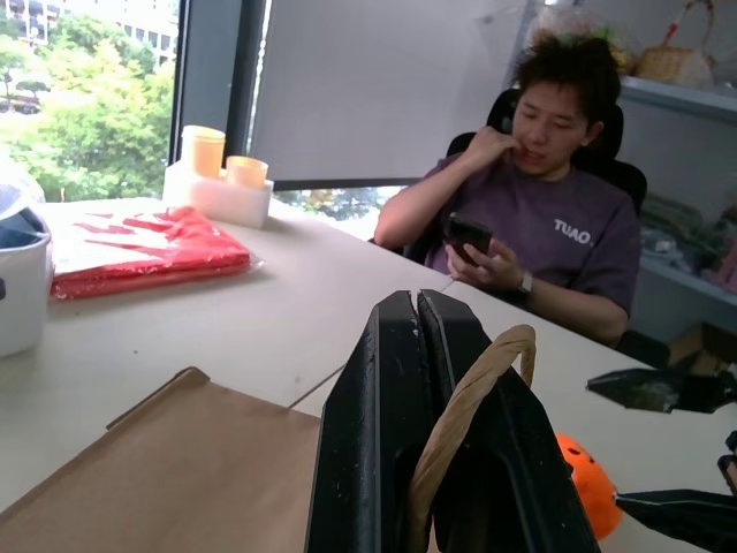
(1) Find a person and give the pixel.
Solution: (542, 219)
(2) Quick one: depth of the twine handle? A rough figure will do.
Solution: It's about 6 cm away.
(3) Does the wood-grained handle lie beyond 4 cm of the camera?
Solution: I don't see a wood-grained handle.
